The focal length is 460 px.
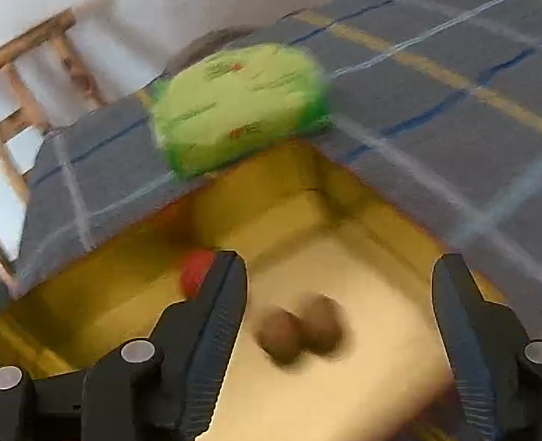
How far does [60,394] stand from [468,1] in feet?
1.800

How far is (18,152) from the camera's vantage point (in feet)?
2.855

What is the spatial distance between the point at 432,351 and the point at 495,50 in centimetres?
30.6

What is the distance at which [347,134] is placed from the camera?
1.129 feet

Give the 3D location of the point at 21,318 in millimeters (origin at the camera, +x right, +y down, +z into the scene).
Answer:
(-157, 66, 257)

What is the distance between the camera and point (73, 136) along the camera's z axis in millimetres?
459

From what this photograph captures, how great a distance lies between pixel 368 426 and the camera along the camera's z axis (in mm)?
202

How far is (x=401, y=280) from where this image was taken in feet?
0.820

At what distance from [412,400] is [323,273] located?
0.307ft

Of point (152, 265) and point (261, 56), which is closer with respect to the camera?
point (152, 265)

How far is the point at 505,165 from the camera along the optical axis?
281mm

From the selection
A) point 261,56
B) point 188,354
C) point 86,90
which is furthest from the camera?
point 86,90

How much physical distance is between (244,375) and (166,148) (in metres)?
0.176

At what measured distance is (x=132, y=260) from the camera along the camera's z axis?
0.278m

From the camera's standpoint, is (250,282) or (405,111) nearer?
(250,282)

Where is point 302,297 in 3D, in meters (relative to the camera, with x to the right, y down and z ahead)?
(0.017, 0.044, 0.262)

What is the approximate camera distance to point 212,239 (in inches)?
11.89

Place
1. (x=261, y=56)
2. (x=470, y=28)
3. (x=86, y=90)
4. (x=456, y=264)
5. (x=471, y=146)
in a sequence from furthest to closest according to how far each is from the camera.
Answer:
(x=86, y=90) > (x=470, y=28) > (x=261, y=56) > (x=471, y=146) > (x=456, y=264)

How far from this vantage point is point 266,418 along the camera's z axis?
21.8 centimetres

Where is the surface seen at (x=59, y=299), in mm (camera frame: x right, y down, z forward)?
(-132, 53, 265)

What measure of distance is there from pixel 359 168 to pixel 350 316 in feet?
0.378

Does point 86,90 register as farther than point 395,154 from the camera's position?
Yes

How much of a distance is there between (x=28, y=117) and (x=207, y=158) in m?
0.610
